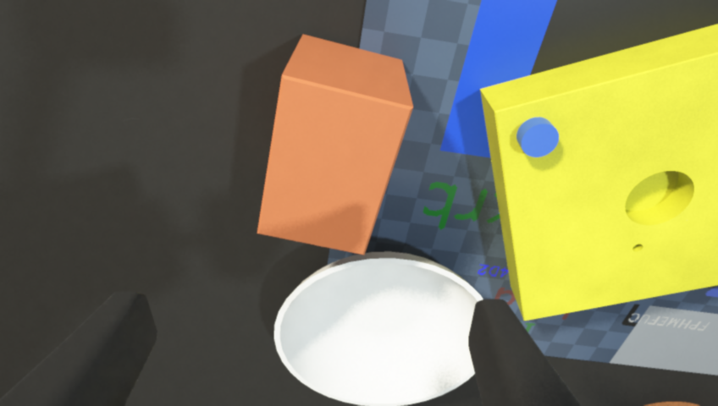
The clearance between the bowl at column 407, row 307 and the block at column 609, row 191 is 0.7 inches.
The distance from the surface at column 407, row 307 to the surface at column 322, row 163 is 5.7 inches.
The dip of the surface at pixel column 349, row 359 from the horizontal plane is 44 degrees.
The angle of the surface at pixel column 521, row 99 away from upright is 1 degree.
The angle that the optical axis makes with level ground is 57 degrees.
